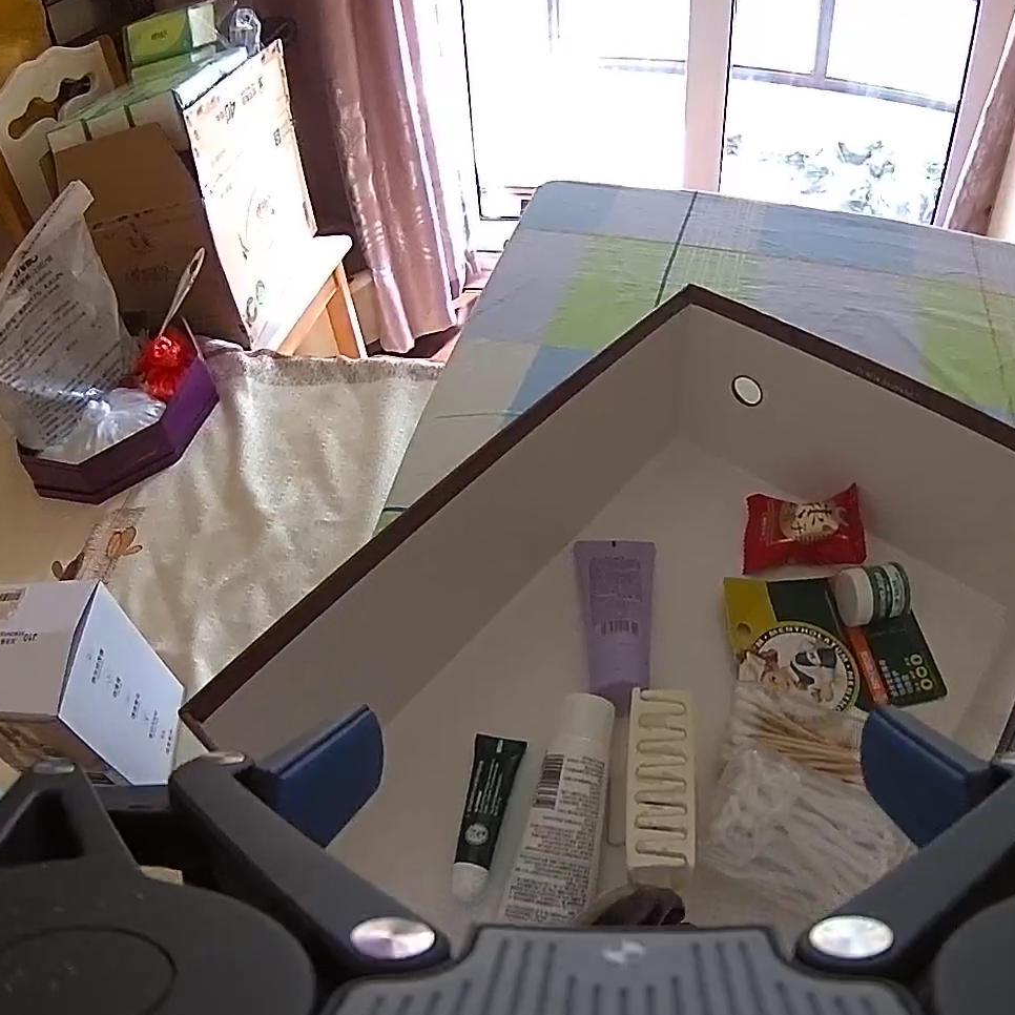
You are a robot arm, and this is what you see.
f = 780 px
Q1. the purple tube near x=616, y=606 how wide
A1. Roughly 3.5 cm.

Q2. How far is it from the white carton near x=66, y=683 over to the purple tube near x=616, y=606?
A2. Roughly 43.7 cm.

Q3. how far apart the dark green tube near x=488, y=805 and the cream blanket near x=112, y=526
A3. Roughly 75.5 cm.

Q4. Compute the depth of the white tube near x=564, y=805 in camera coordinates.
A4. Roughly 32.9 cm.

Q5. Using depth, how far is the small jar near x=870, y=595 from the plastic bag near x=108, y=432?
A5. Roughly 90.8 cm.

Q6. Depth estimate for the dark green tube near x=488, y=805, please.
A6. Roughly 33.8 cm.

